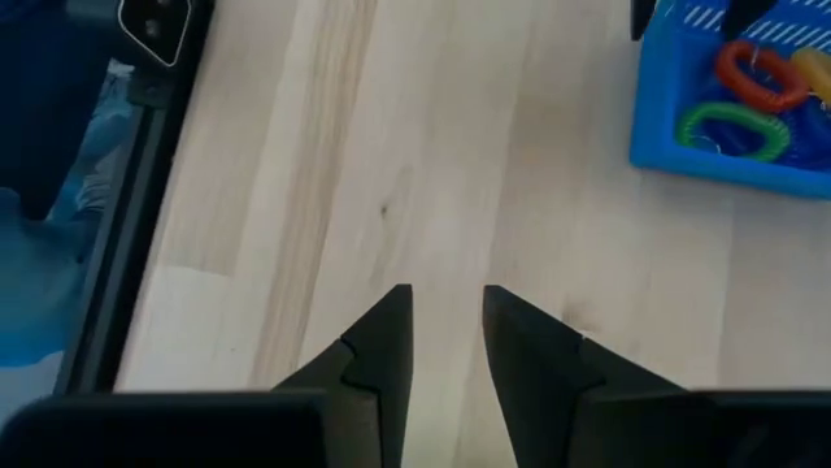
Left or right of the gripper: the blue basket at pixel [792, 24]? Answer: Right
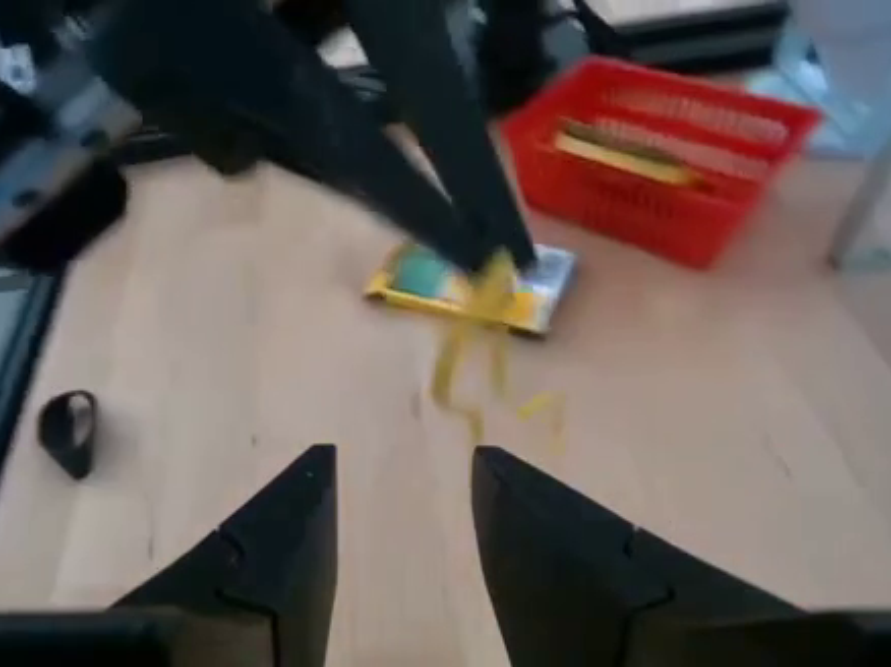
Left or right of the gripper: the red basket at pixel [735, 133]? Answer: Right
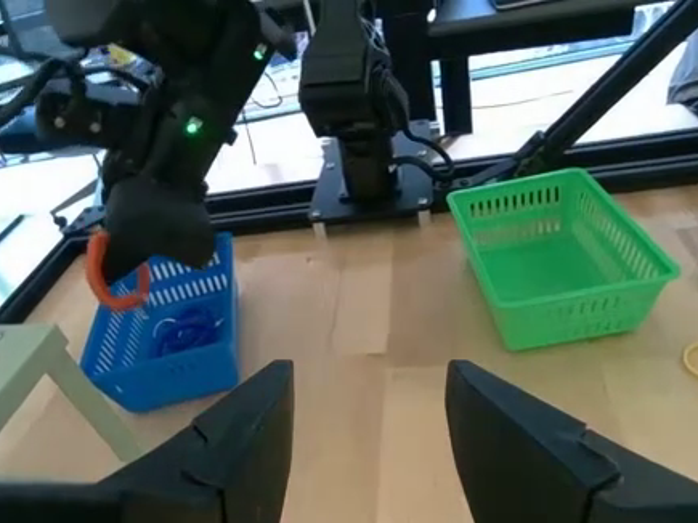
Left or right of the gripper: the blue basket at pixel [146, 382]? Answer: Left
